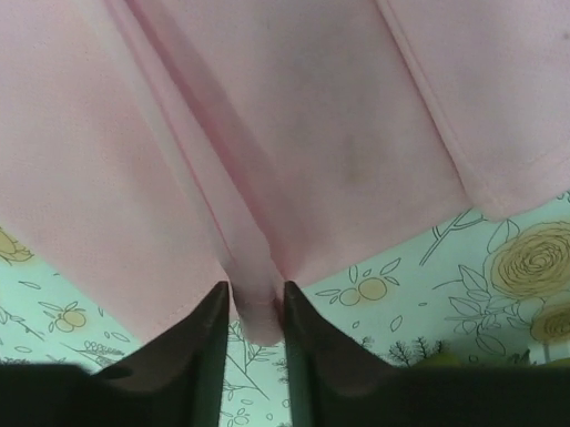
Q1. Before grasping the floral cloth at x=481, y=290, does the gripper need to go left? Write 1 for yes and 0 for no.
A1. 0

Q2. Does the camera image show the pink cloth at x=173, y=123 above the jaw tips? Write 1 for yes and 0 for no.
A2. 1.

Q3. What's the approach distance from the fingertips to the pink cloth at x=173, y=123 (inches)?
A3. Approximately 1.3 in.

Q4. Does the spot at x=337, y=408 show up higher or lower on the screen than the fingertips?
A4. In the picture, the spot at x=337, y=408 appears lower than the fingertips.

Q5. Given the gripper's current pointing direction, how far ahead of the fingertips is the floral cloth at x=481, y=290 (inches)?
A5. 0.6 in or so.

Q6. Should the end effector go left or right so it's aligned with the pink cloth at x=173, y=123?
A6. For the pink cloth at x=173, y=123, it's left.

